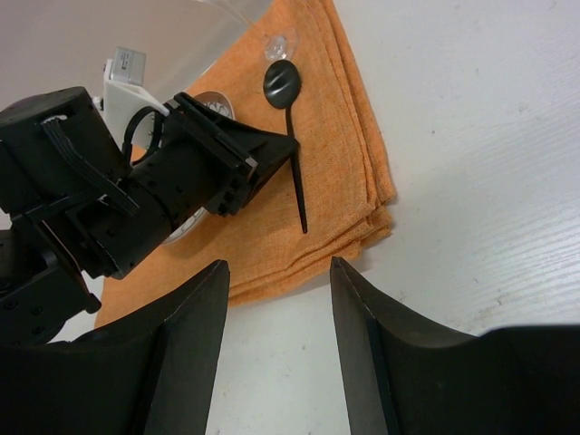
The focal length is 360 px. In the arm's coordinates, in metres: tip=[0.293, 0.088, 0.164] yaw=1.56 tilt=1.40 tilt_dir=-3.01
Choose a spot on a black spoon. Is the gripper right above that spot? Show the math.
Black spoon: pixel (283, 83)
Spot straight below the gripper: (420, 318)
Gap right in the image ≈ -0.090 m
Gap up in the image ≈ 0.255 m
Image right, in the arm's axes = (cos(yaw), sin(yaw)) = (cos(1.56), sin(1.56)) = (0.011, 1.000)
Image up, in the arm's axes = (-sin(yaw), cos(yaw)) = (-1.000, 0.011)
Move = gap right * image right + gap up * image up = -0.090 * (0.011, 1.000) + 0.255 * (-1.000, 0.011) = (-0.256, -0.087) m
Target = tip + move = (0.293, 0.088) + (-0.256, -0.087) = (0.037, 0.001) m
Length of the move = sqrt((-0.256)^2 + (-0.087)^2) = 0.270 m
Lined up (within 0.02 m)? 0.270 >= 0.02, so no
